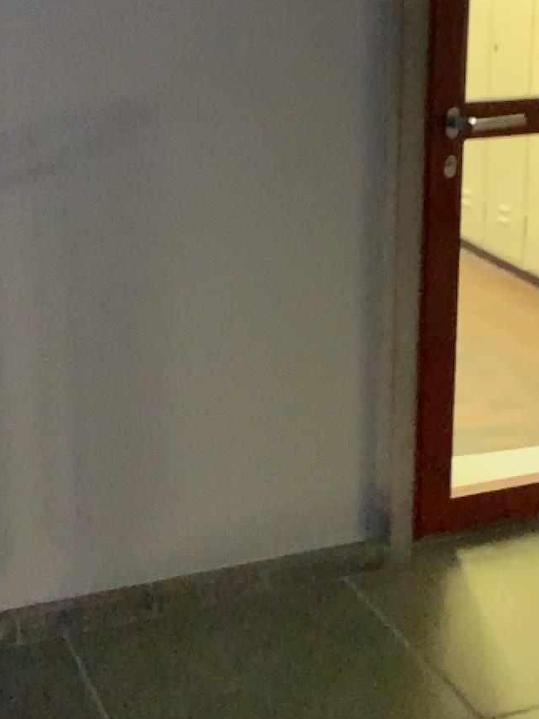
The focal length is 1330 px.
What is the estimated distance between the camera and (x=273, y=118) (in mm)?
2797

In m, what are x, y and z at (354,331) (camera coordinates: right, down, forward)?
(0.20, -0.06, 3.03)

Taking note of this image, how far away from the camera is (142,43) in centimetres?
264

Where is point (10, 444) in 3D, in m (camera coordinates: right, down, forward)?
(-0.54, 0.18, 2.80)

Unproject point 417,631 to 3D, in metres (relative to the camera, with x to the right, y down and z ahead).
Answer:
(0.33, 0.60, 2.92)

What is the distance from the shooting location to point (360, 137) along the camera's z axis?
2896 millimetres

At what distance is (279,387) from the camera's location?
300cm

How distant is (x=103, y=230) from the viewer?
2.73 metres

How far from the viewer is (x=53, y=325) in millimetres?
2758

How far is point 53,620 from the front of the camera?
116 inches

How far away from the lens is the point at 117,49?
8.63 ft

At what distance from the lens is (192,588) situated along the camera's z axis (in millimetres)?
3080
